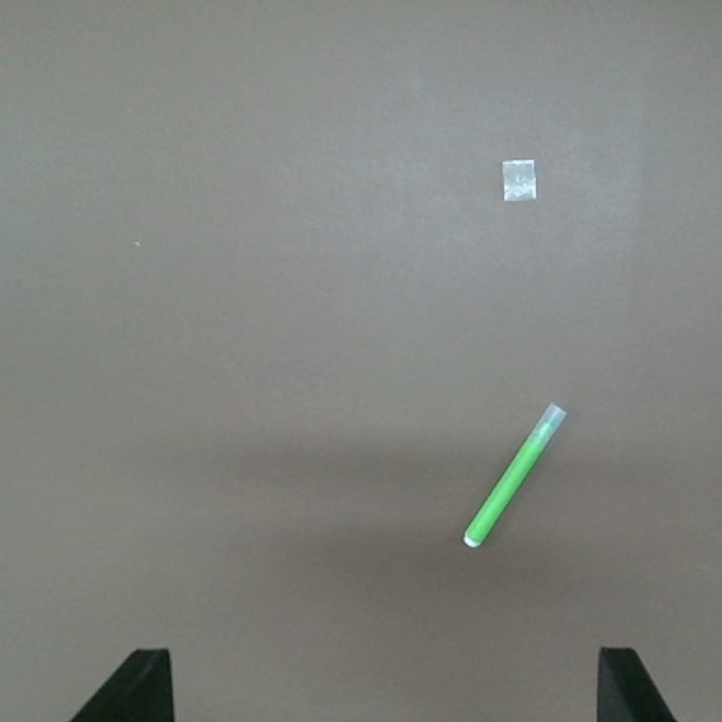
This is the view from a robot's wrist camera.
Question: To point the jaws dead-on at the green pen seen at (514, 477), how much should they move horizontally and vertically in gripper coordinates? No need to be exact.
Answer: right 7 cm, down 4 cm

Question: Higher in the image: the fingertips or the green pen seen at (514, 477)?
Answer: the green pen seen at (514, 477)

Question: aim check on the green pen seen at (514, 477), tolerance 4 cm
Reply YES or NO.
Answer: NO

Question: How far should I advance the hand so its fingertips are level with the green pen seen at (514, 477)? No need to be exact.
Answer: 40 cm

